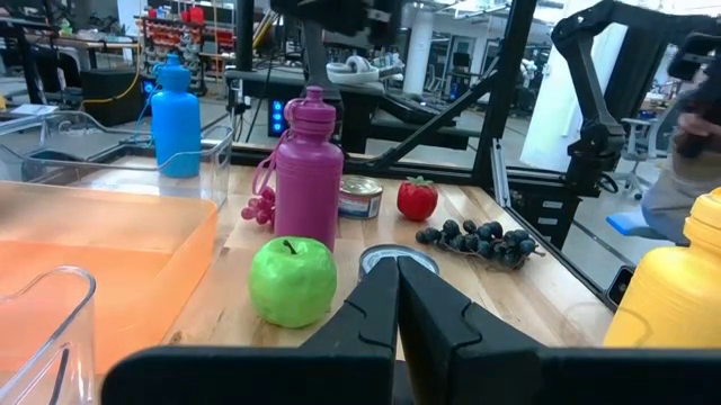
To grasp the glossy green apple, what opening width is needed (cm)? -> 7.4 cm
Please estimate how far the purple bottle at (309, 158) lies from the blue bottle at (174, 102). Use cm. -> 24.5 cm
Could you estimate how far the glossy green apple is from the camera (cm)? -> 29.8 cm
